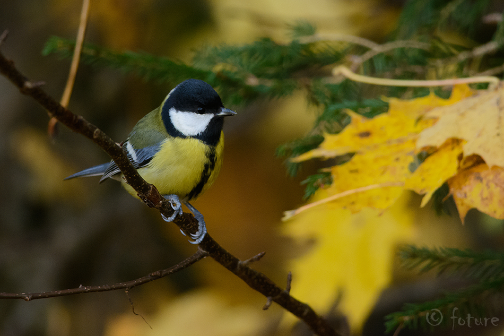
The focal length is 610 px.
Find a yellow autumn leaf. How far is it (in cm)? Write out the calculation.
Position in the image: (385, 155)
Endpoints: (285, 212), (473, 93)
Apparent span = √((473 − 285)² + (212 − 93)²) = 222 px
Actual span ≈ 10.3 cm
Distance from the camera = focal length × actual span ÷ apparent span = 610 × 10.3 ÷ 222 = 28.3 cm
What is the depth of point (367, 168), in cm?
28.1
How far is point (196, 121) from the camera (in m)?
0.335
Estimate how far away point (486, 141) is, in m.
0.255
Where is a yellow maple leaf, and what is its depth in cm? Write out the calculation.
Position in the image: (347, 256)
Endpoints: (290, 319), (405, 193)
Apparent span = √((405 − 290)² + (319 − 193)²) = 171 px
Actual span ≈ 10.0 cm
Distance from the camera = focal length × actual span ÷ apparent span = 610 × 10.0 ÷ 171 = 35.7 cm
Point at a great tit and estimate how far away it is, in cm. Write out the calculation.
Position in the image: (176, 147)
Endpoints: (136, 197), (211, 87)
Apparent span = √((211 − 136)² + (197 − 87)²) = 133 px
Actual span ≈ 7.2 cm
Distance from the camera = focal length × actual span ÷ apparent span = 610 × 7.2 ÷ 133 = 33.0 cm
